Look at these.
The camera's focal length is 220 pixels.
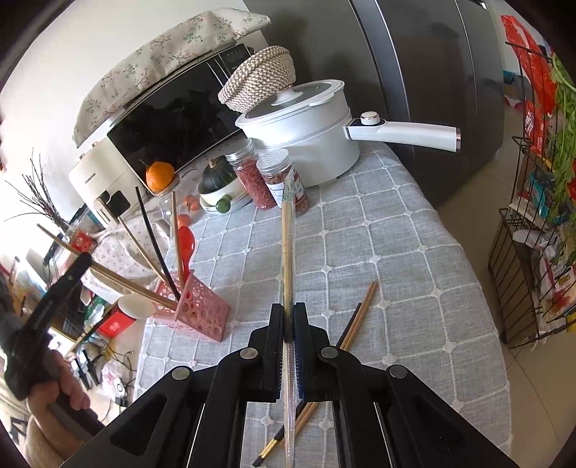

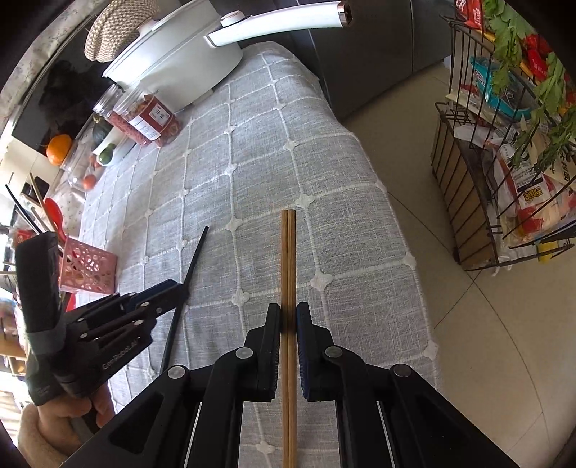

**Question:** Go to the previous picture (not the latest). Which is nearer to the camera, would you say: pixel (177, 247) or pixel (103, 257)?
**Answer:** Pixel (177, 247) is nearer.

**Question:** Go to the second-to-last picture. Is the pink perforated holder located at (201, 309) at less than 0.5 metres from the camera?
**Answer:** Yes.

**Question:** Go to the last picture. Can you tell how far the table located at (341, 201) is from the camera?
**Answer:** The table located at (341, 201) sits about 0.175 metres away.

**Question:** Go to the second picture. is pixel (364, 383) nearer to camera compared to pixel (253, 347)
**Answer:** Yes.

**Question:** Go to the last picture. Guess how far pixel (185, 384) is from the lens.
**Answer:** Somewhere near 0.060 metres.

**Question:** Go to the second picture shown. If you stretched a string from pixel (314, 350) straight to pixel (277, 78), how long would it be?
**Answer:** It's about 0.335 metres.

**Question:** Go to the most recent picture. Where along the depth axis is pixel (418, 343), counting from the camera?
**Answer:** The camera is 0.128 metres from pixel (418, 343).

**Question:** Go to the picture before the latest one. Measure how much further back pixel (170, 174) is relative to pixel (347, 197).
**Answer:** 0.080 metres.

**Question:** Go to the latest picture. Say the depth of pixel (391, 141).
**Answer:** 0.493 metres or so.

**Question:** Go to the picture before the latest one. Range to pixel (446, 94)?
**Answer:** 0.351 metres or so.

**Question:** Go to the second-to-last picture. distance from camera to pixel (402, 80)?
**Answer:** I'd estimate 0.305 metres.

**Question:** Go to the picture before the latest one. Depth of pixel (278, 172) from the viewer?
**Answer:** Somewhere near 0.336 metres.

